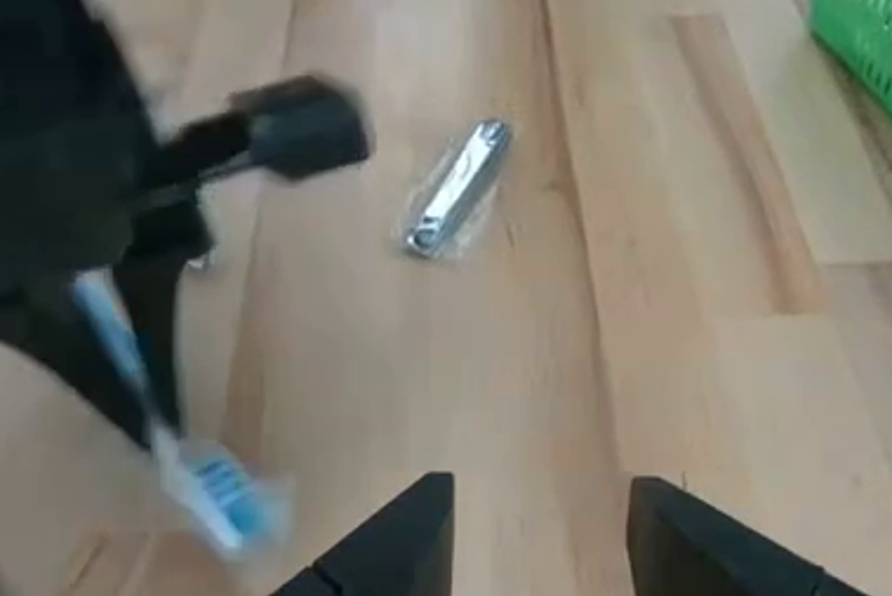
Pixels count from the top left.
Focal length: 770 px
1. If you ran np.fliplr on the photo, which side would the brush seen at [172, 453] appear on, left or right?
Right.
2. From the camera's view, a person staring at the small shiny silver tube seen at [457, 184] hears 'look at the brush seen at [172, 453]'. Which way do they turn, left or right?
Left.
